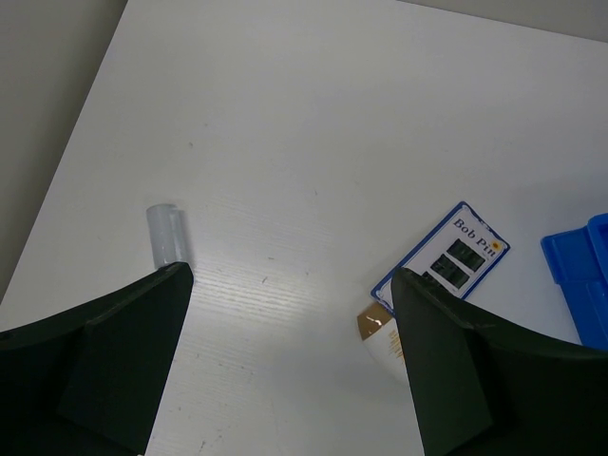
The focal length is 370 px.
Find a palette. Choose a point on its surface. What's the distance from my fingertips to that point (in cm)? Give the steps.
Where the fingertips would meet: pixel (288, 273), depth ≈ 14.9 cm
Palette: pixel (442, 266), depth ≈ 41.8 cm
Ahead = object depth − fingertip depth = 41.8 − 14.9 = 26.9 cm
Right of the fingertips ≈ 16.1 cm
Down from the fingertips ≈ 2.3 cm
Total distance = √(ahead² + right² + down²) = √(26.9² + 16.1² + 2.3²) = 31.4 cm
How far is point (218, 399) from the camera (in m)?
0.399
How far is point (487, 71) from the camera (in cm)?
49.1
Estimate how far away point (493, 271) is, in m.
0.432
